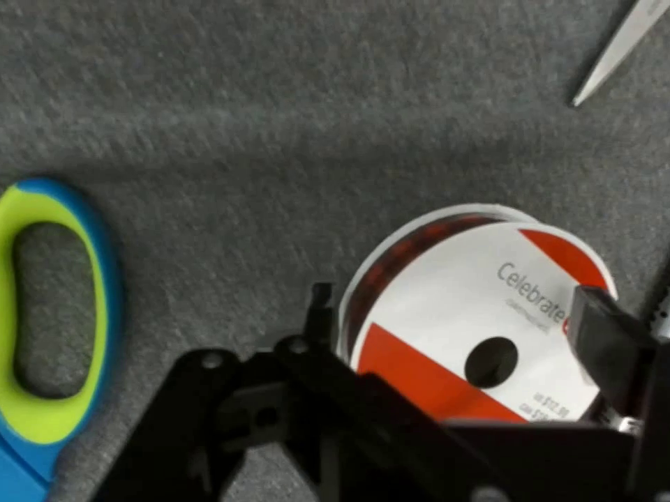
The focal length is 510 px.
Question: I'd like the distance from the camera to the spot at pixel (423, 63). Answer in centimeters. Number only.
Answer: 16.2

Question: Give an estimate of the distance between the spot at pixel (425, 199) and the spot at pixel (212, 210). Answer in centimeters. Number only.
Answer: 7.2

Question: camera distance: the spot at pixel (426, 170) less than the spot at pixel (650, 304)? Reply YES or NO.
Answer: YES

Question: Kindly provide the distance between the spot at pixel (426, 170) and the spot at pixel (419, 44). Answer in centimeters. Number only.
Answer: 4.0

Question: Range to the spot at pixel (212, 210), in centimeters? Number only.
Answer: 16.5

Question: The spot at pixel (425, 199) is how far from the camera, in centimeters? Number only.
Answer: 17.8

